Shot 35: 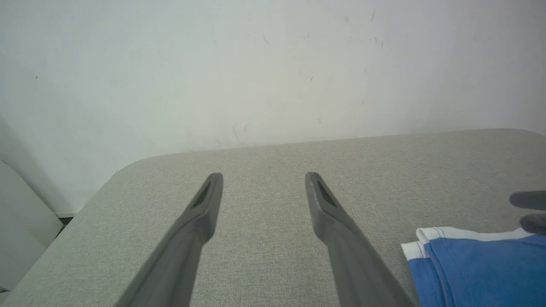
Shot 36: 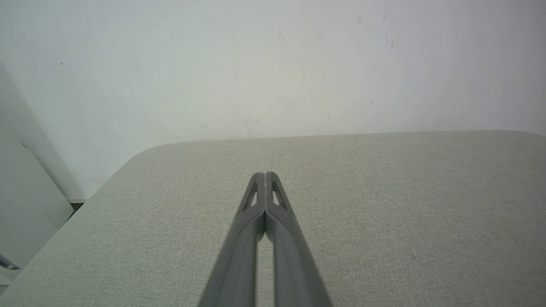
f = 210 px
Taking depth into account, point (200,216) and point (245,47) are 0.463 m apart.
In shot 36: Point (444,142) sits 0.455 m from the camera.
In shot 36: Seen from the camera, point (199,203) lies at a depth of 0.326 m.
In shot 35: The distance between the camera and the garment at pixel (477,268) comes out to 0.171 m.
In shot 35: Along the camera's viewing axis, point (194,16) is 0.501 m out.
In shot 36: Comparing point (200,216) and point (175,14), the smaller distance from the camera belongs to point (200,216).
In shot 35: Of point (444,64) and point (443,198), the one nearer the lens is point (443,198).
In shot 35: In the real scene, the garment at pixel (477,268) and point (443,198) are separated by 0.155 m, point to point.
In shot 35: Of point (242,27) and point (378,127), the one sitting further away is point (378,127).
